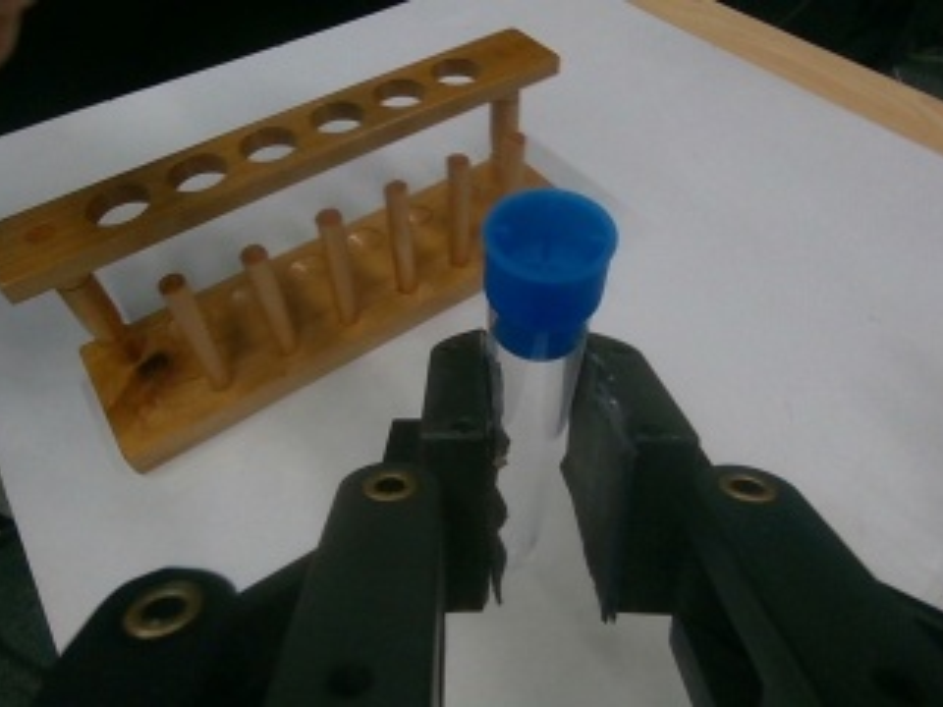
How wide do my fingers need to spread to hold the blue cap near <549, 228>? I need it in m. 0.011 meters
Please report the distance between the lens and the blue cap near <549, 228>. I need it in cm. 6.3 centimeters
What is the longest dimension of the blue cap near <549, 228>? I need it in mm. 18 millimeters
